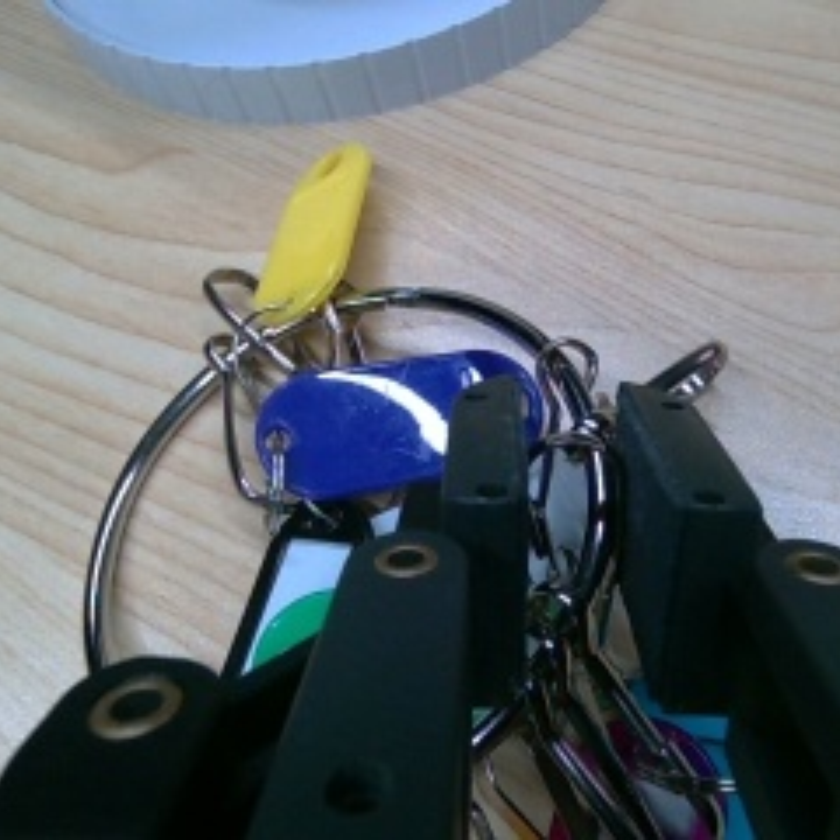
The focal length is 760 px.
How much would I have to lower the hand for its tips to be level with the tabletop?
about 1.6 cm
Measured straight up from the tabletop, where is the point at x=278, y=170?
about 0.0 cm
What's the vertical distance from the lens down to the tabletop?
about 12.0 cm
